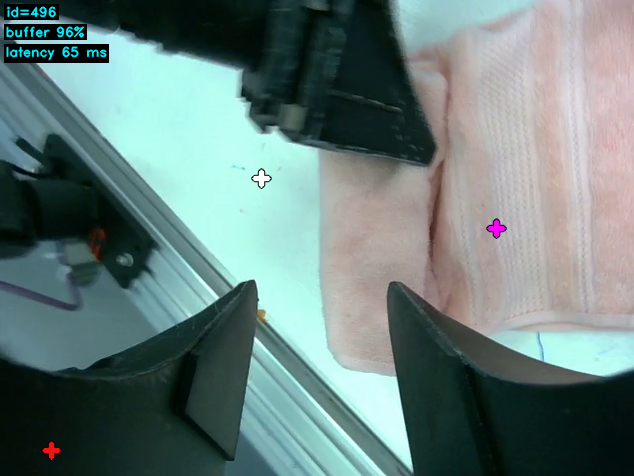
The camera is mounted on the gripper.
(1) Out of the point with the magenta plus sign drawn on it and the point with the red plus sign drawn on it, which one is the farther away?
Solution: The point with the magenta plus sign drawn on it.
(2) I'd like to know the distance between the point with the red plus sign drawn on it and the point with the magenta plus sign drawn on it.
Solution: Approx. 24 centimeters.
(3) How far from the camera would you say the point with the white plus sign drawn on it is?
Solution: Approx. 32 centimeters.
